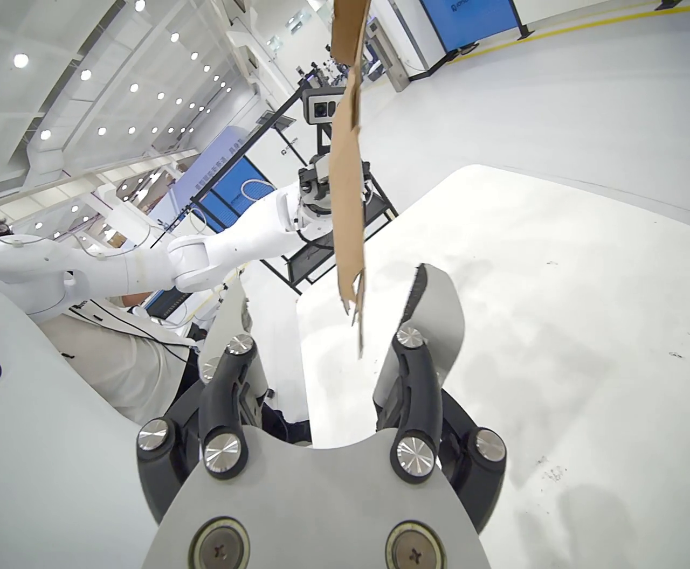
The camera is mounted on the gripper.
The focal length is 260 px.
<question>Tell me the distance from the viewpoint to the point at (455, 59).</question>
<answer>The distance from the camera to the point at (455, 59) is 128.2 in.</answer>
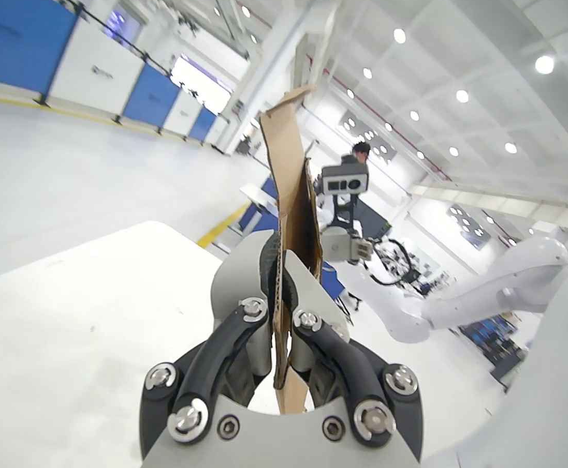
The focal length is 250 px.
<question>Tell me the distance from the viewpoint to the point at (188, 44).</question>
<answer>The distance from the camera to the point at (188, 44) is 234.3 in.</answer>
